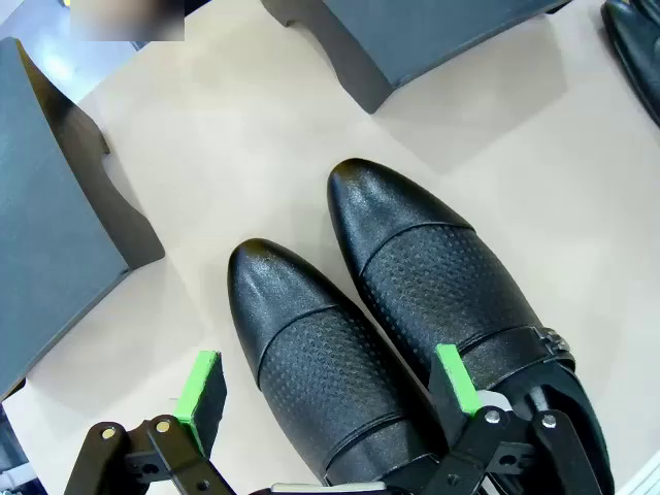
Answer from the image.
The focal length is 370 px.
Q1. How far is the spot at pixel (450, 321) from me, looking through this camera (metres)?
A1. Maybe 0.178 metres.

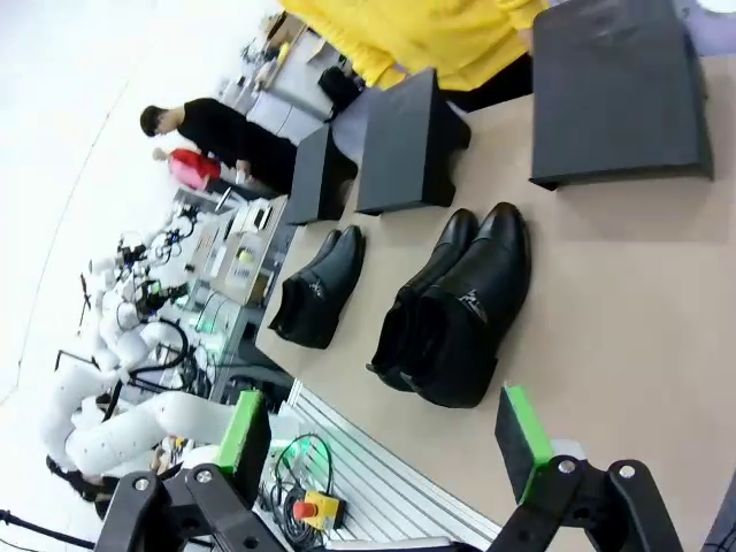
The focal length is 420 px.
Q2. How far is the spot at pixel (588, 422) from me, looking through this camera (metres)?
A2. Maybe 0.361 metres.

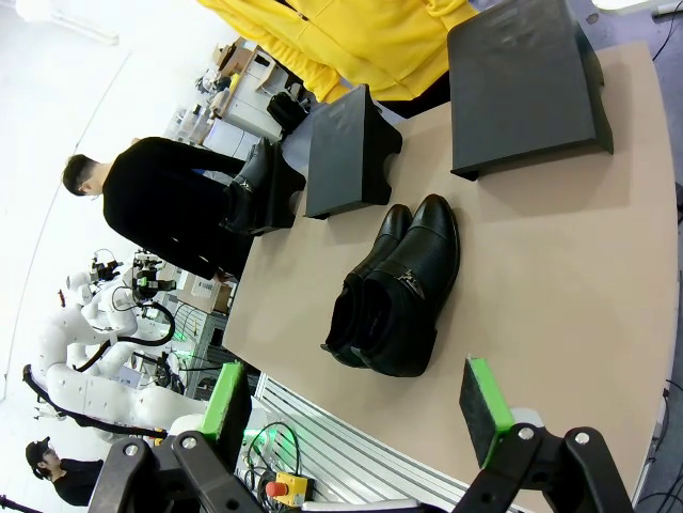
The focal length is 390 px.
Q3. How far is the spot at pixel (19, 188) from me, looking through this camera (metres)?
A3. Maybe 3.572 metres.

